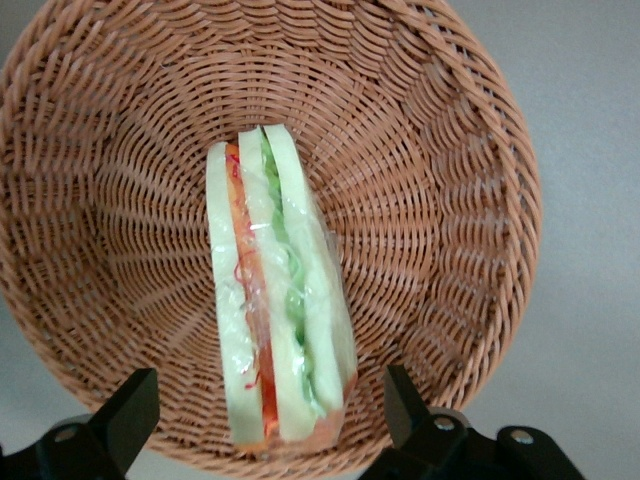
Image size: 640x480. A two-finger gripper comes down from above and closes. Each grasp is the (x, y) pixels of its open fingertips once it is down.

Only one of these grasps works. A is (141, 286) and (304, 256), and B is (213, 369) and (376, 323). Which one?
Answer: B

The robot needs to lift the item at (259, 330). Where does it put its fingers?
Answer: [[205, 310], [356, 269]]

